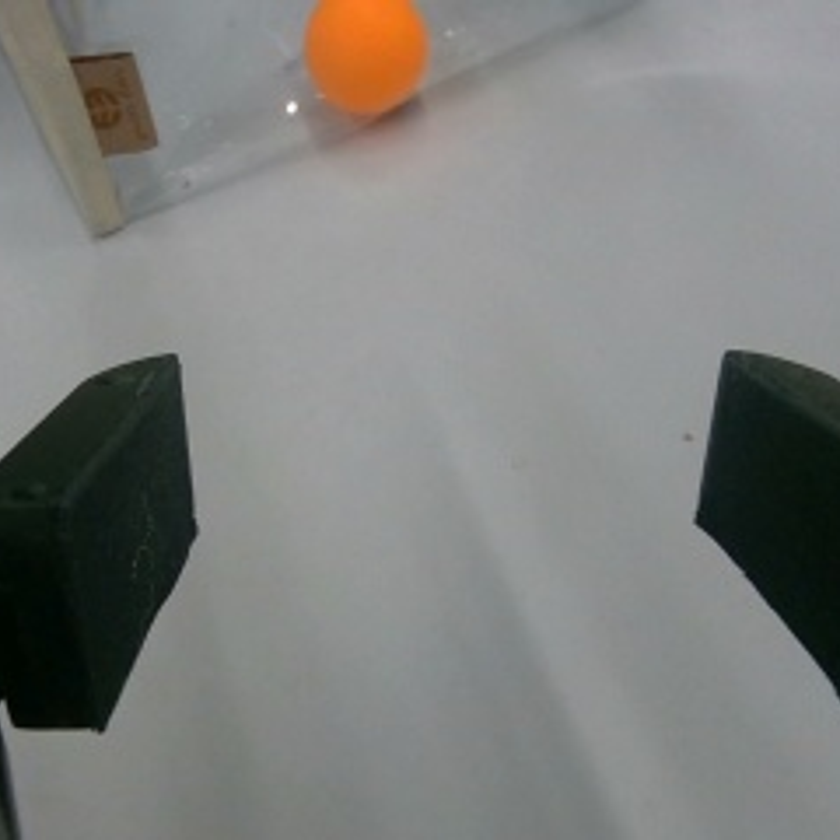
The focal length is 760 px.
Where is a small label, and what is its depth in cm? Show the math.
Position in the image: (110, 78)
Edge pixels: (101, 56), (133, 152)
Size in the image = √((133 - 101)² + (152 - 56)²) = 101 px
Actual size ≈ 2.9 cm
Depth = focal length × actual size / size in the image = 760 × 2.9 / 101 = 21.8 cm
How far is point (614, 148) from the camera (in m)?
0.25
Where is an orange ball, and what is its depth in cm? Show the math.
Position in the image: (355, 64)
Edge pixels: (306, 57), (425, 57)
Size in the image = 425 - 306 = 119 px
Actual size ≈ 3.8 cm
Depth = focal length × actual size / size in the image = 760 × 3.8 / 119 = 24.3 cm
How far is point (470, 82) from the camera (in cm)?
26.7
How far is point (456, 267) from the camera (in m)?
0.24
